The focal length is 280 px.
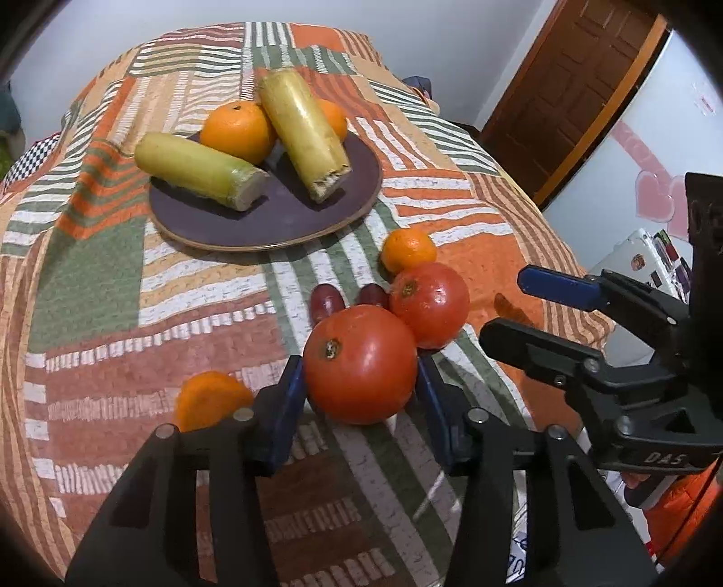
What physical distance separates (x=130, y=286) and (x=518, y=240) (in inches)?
12.52

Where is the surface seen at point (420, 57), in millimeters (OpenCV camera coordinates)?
(341, -1372, 1171)

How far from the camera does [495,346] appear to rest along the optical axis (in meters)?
0.106

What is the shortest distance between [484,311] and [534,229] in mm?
157

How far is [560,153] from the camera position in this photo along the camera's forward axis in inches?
52.41

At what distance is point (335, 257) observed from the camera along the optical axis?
6.84 inches

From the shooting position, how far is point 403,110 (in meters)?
0.341

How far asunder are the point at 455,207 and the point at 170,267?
0.778 feet

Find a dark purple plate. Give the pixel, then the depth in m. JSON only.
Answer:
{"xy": [289, 217], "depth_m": 0.184}

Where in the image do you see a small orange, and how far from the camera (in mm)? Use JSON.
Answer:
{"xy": [408, 249], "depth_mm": 159}

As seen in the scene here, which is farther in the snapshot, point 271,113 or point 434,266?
point 271,113

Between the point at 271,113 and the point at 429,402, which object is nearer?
the point at 429,402

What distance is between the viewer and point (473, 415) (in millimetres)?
74

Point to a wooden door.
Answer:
(574, 86)

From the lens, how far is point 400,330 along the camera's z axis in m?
0.110

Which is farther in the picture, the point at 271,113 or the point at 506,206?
the point at 506,206

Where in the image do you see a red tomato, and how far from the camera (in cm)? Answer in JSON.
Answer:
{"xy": [362, 370], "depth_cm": 9.5}

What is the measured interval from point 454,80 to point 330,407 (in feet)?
6.782

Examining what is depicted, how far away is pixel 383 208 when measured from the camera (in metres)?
0.205

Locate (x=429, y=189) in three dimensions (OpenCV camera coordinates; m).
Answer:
(0.063, -0.095, 0.244)

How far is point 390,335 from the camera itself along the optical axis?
0.104 metres
